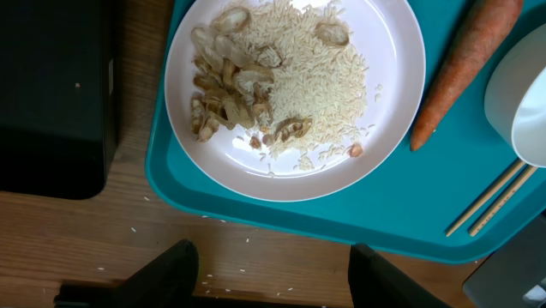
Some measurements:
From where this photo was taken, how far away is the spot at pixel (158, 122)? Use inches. Approximately 8 inches
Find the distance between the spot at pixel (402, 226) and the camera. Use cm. Approximately 32 centimeters
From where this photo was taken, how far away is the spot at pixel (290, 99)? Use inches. Approximately 8 inches
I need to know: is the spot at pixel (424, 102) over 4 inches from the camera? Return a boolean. True
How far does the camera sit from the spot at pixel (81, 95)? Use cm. Approximately 21 centimeters
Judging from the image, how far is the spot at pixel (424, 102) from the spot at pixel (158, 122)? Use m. Approximately 0.21 meters
